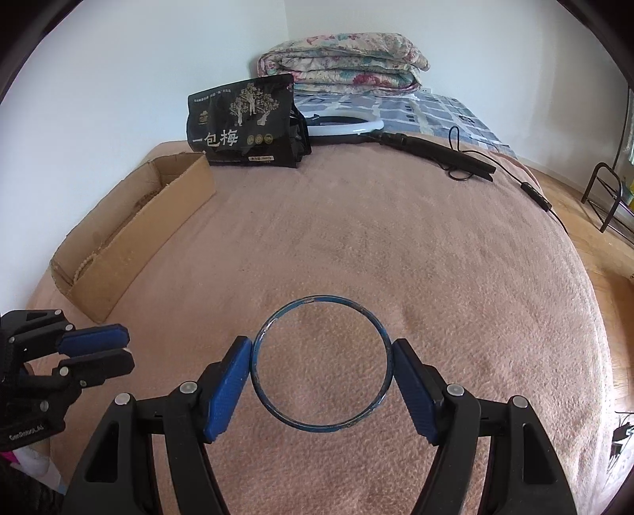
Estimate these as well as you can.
The distance from the camera to the surface at [420, 160] is 0.35 m.
Along the camera's viewing axis, the surface at [445, 252] is 0.22 m out.
The real-world distance between the surface at [420, 160] and the surface at [165, 131] is approximately 0.74 m.
Straight-line distance, the surface at [445, 252] to the surface at [243, 380]: 0.21 m.
Relative to the camera, the surface at [123, 382] sits at a depth of 0.15 m.
The distance between the lens and the surface at [230, 75] is 0.72 m.
